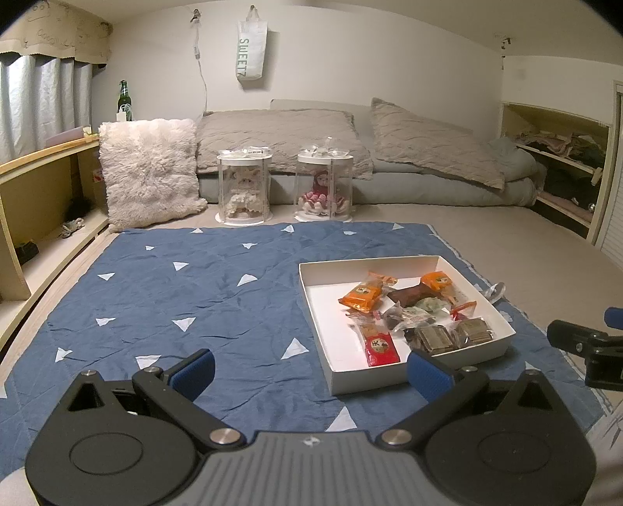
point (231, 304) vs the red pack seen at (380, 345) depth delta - 12.5 cm
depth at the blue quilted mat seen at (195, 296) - 53.9 cm
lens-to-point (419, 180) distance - 116.8 cm
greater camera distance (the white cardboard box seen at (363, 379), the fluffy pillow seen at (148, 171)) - the fluffy pillow
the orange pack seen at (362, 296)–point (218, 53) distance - 134.8 cm
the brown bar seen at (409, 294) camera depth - 54.3 cm
